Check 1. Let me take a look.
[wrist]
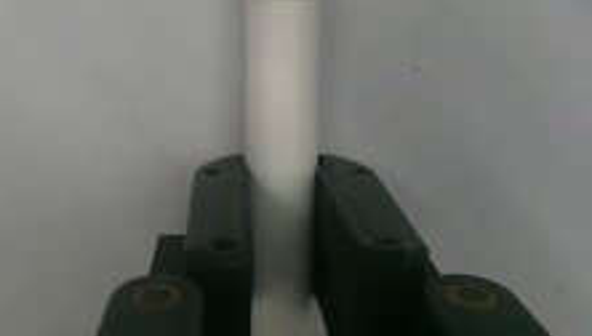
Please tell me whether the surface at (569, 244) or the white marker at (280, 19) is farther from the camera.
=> surface at (569, 244)
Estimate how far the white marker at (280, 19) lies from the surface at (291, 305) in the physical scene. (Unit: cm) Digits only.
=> 4.1
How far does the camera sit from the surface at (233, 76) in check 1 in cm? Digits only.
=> 10.5
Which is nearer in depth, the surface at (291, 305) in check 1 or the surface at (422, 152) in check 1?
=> surface at (291, 305) in check 1
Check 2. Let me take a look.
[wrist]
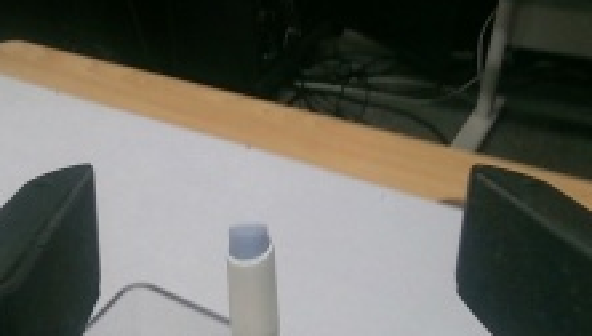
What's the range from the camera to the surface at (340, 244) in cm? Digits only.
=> 34.2
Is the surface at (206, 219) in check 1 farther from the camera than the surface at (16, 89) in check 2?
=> no
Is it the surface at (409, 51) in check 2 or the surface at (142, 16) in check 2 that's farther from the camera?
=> surface at (409, 51) in check 2
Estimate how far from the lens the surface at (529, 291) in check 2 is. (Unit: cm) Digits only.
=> 8.7
